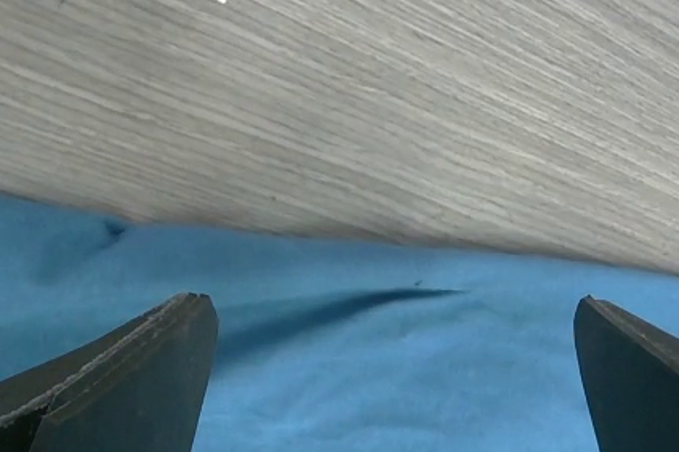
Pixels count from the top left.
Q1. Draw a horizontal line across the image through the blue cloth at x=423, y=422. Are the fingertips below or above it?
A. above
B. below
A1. A

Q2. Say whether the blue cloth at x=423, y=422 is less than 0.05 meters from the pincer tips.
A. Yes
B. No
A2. B

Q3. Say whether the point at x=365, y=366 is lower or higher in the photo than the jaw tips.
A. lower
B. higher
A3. A

